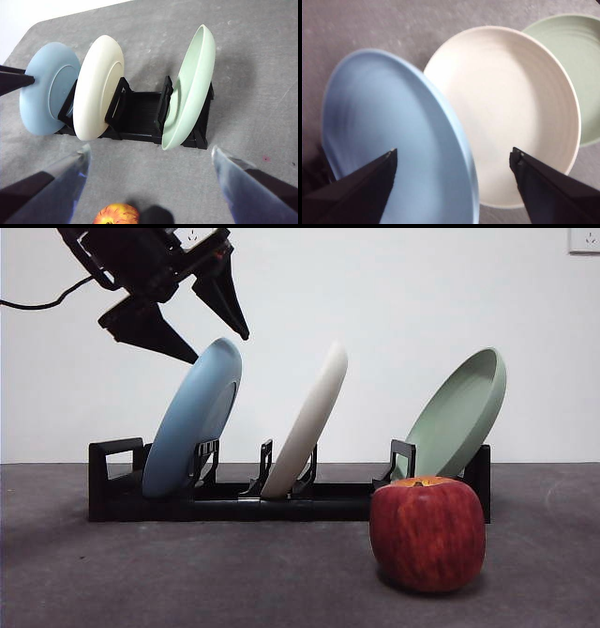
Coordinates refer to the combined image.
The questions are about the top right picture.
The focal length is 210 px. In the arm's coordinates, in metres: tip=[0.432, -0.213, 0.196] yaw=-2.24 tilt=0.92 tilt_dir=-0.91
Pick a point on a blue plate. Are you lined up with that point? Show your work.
Blue plate: at (395, 135)
Where the gripper would land, going straight down: (440, 170)
Error right in the picture: about -0.036 m
Error up in the picture: about 0.036 m
Picture right, in the arm's axes = (cos(yaw), sin(yaw)) = (cos(-2.24), sin(-2.24)) = (-0.620, -0.784)
Picture up, in the arm's axes = (-sin(yaw), cos(yaw)) = (0.784, -0.620)
Move = error right * picture right + error up * picture up = -0.036 * (-0.620, -0.784) + 0.036 * (0.784, -0.620) = (0.051, 0.006) m
Target = tip + move = (0.432, -0.213) + (0.051, 0.006) = (0.483, -0.207) m
Distance to move = sqrt(0.051^2 + 0.006^2) = 0.051 m
Lined up (within 0.02 m)? 0.051 >= 0.02, so no
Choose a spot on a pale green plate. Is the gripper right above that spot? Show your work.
Pale green plate: at (576, 56)
Where the gripper would land, going straight down: (440, 170)
Error right in the picture: about 0.214 m
Error up in the picture: about 0.196 m
Picture right, in the arm's axes = (cos(yaw), sin(yaw)) = (cos(-2.24), sin(-2.24)) = (-0.620, -0.784)
Picture up, in the arm's axes = (-sin(yaw), cos(yaw)) = (0.784, -0.620)
Move = error right * picture right + error up * picture up = 0.214 * (-0.620, -0.784) + 0.196 * (0.784, -0.620) = (0.021, -0.289) m
Target = tip + move = (0.432, -0.213) + (0.021, -0.289) = (0.453, -0.502) m
Distance to move = sqrt(0.021^2 + (-0.289)^2) = 0.290 m
Lined up (within 0.02 m)? 0.290 >= 0.02, so no
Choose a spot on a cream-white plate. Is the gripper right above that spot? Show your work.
Cream-white plate: at (507, 112)
Where the gripper would land, going straight down: (440, 170)
Error right in the picture: about 0.081 m
Error up in the picture: about 0.077 m
Picture right, in the arm's axes = (cos(yaw), sin(yaw)) = (cos(-2.24), sin(-2.24)) = (-0.620, -0.784)
Picture up, in the arm's axes = (-sin(yaw), cos(yaw)) = (0.784, -0.620)
Move = error right * picture right + error up * picture up = 0.081 * (-0.620, -0.784) + 0.077 * (0.784, -0.620) = (0.010, -0.111) m
Target = tip + move = (0.432, -0.213) + (0.010, -0.111) = (0.442, -0.324) m
Distance to move = sqrt(0.010^2 + (-0.111)^2) = 0.111 m
Lined up (within 0.02 m)? 0.111 >= 0.02, so no
